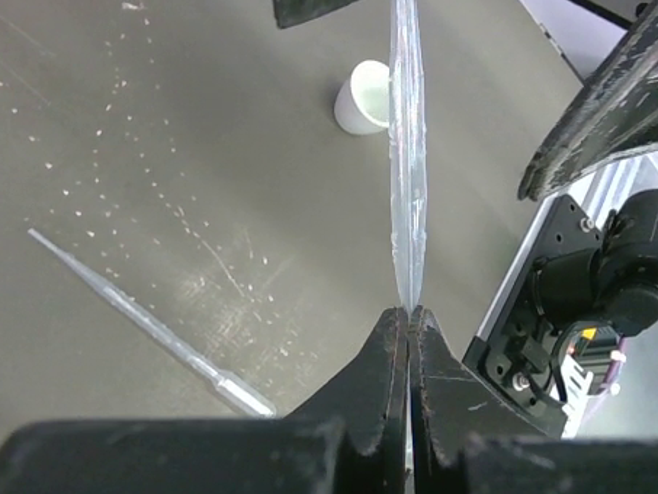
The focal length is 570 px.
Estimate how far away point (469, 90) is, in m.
0.49
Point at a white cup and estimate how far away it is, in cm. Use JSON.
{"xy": [360, 111], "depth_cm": 36.3}
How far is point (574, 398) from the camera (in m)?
0.48
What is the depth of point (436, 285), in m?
0.42
